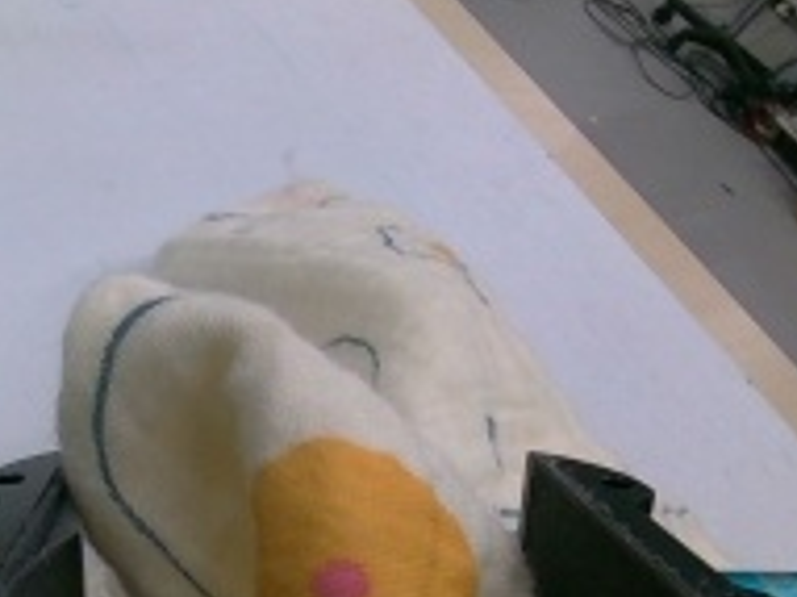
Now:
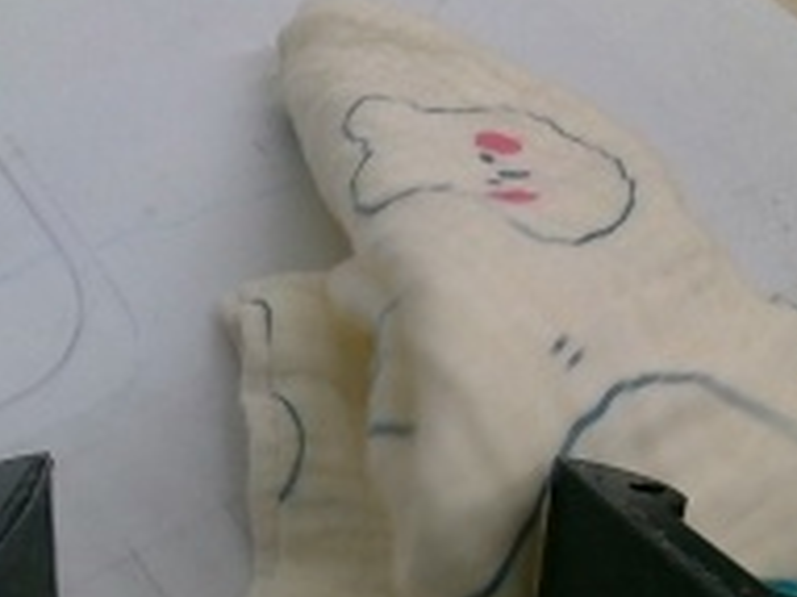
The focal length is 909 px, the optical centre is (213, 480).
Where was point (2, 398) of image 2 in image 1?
out of view
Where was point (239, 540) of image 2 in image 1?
out of view
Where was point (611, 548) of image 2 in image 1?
on the gripper
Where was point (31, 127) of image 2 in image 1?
out of view
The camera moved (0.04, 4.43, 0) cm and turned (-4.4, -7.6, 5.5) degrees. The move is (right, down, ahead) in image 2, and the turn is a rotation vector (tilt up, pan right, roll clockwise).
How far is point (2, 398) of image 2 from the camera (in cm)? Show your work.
In image 1: out of view, so can't triangulate
Depth by eye ≈ 15.6 cm
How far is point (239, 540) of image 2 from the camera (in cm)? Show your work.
In image 1: out of view, so can't triangulate
Depth by eye ≈ 15.4 cm
